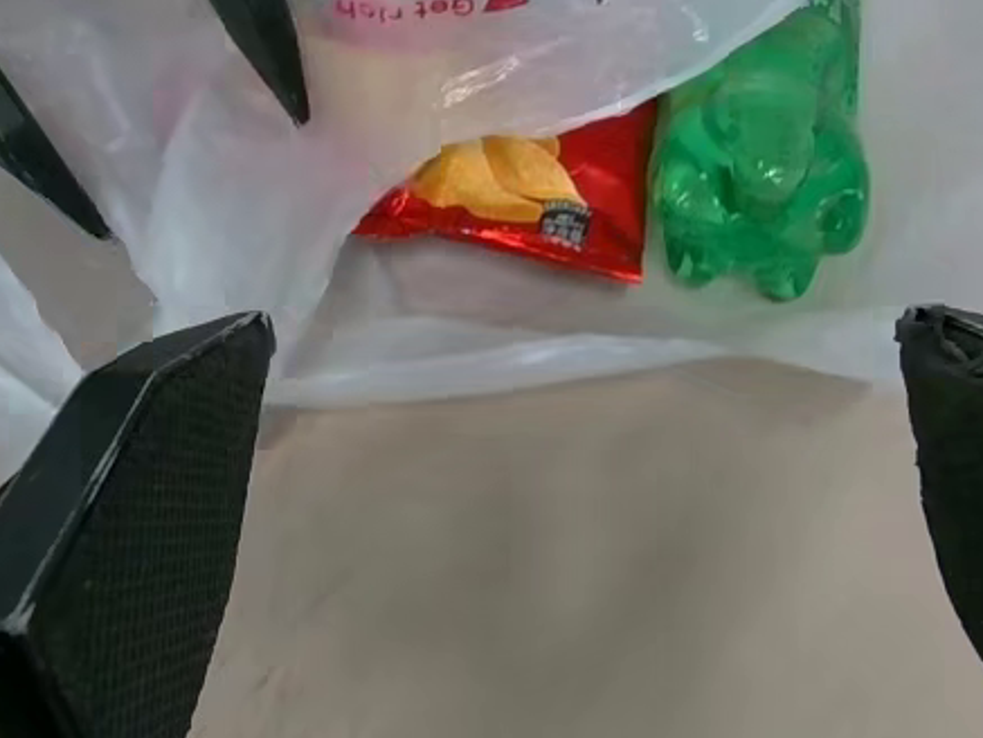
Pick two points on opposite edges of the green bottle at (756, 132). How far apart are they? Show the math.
Real span ≈ 5.5 cm
Edges: (659, 138), (852, 128)
Apparent span = √((852 - 659)² + (138 - 128)²) = 193 px
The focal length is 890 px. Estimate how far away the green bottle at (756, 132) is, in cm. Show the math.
Distance = focal length · real span / apparent span = 890 · 5.5 / 193 = 25.4 cm
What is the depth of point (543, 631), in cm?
18.8
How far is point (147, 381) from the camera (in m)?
0.074
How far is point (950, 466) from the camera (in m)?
0.088
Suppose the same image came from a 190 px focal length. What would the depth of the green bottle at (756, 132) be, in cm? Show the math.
Distance = focal length · real span / apparent span = 190 · 5.5 / 193 = 5.4 cm
